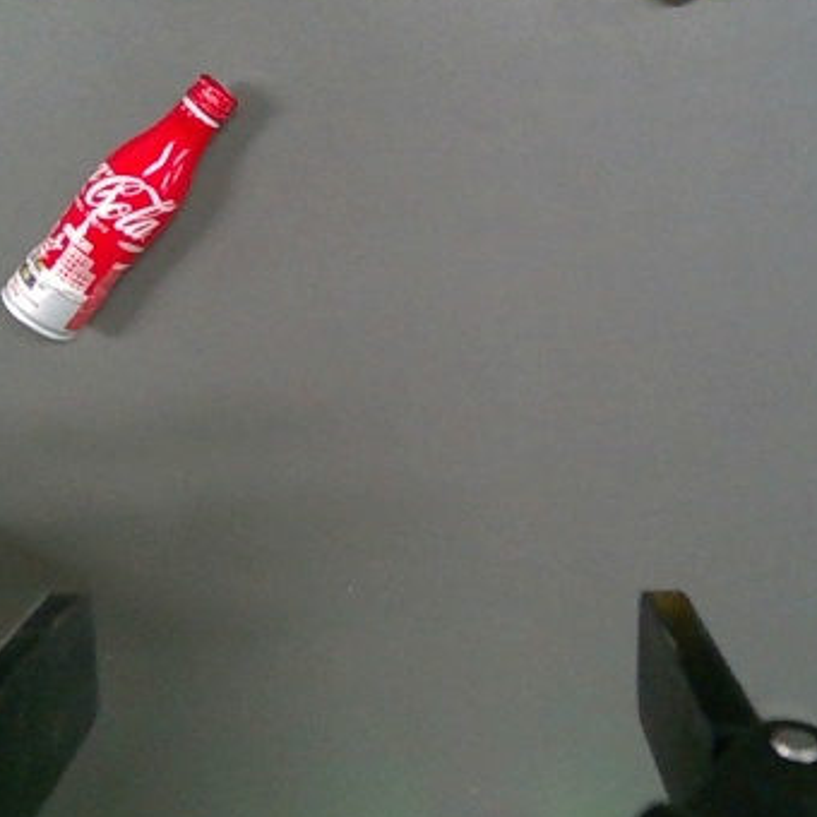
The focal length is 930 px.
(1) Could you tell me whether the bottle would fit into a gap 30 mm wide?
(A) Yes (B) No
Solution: B
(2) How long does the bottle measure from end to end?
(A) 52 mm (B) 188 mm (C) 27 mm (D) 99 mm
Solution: B
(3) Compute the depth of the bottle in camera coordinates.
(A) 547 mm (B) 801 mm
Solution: A
